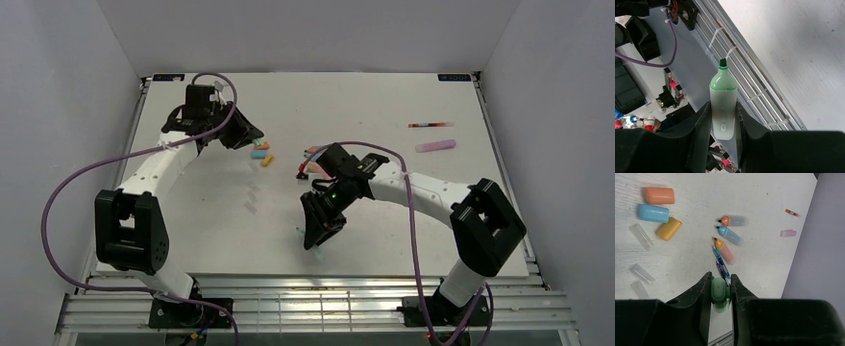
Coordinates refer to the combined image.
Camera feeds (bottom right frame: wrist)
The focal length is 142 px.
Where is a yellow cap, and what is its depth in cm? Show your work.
Position in the image: (669, 228)
Edges: (660, 238), (676, 219)
Span in the image = √((676 − 660)² + (238 − 219)²) = 25 px
True span ≈ 4.0 cm
Distance = focal length × true span / span in the image = 142 × 4.0 / 25 = 22.7 cm
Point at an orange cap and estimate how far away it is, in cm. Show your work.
Position in the image: (659, 195)
Edges: (643, 195), (674, 195)
Span in the image = 674 − 643 = 31 px
True span ≈ 4.5 cm
Distance = focal length × true span / span in the image = 142 × 4.5 / 31 = 20.6 cm
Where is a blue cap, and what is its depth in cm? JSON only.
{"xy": [654, 212], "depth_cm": 21.1}
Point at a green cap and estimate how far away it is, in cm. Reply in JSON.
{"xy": [719, 293], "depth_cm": 11.9}
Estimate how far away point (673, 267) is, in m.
0.282
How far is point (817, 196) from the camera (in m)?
0.699
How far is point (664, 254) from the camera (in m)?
0.260
